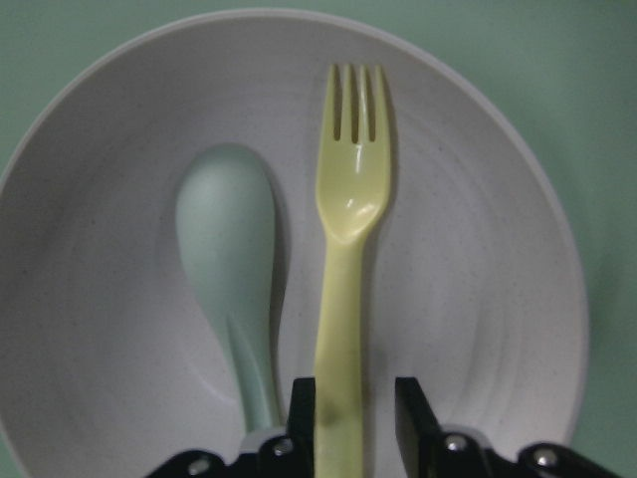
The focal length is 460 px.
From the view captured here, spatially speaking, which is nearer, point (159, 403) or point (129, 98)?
point (129, 98)

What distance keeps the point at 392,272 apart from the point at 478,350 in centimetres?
3.8

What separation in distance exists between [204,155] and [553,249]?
0.386 ft

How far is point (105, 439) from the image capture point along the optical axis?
0.175 meters

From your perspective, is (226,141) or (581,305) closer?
(581,305)

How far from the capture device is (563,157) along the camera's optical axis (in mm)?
155

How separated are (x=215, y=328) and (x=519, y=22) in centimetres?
14.7

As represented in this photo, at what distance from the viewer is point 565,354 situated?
13.5 centimetres

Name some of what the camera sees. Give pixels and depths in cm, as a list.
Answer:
- pale grey-green spoon (224, 240): 15.4 cm
- pale-yellow fork (344, 250): 15.6 cm

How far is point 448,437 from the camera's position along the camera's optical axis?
4.47 inches

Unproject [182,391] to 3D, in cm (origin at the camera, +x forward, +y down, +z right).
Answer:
(17.5, 5.7, -5.2)

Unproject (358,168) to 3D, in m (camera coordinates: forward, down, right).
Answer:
(0.154, -0.024, 0.013)

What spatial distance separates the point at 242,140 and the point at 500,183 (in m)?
0.088

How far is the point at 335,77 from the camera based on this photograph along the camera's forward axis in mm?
149

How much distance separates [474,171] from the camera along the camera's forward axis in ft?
0.479

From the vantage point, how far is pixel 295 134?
161 millimetres

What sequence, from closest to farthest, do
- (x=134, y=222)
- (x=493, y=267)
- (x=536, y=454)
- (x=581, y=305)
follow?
(x=536, y=454) < (x=581, y=305) < (x=493, y=267) < (x=134, y=222)

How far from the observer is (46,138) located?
0.150m
